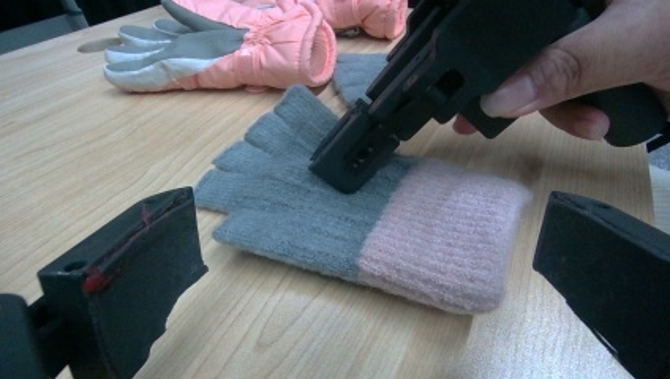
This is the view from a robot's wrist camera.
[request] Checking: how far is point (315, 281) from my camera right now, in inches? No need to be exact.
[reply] approximately 6 inches
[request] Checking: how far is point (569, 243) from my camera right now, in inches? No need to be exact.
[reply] approximately 3 inches
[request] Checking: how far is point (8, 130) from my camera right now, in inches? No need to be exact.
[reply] approximately 10 inches
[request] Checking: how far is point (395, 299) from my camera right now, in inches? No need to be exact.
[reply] approximately 5 inches
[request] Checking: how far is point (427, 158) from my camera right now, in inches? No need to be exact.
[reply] approximately 7 inches
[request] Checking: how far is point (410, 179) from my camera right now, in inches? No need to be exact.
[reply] approximately 6 inches
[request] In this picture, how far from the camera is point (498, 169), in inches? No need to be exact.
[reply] approximately 8 inches
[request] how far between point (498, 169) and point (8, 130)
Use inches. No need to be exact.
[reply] approximately 14 inches
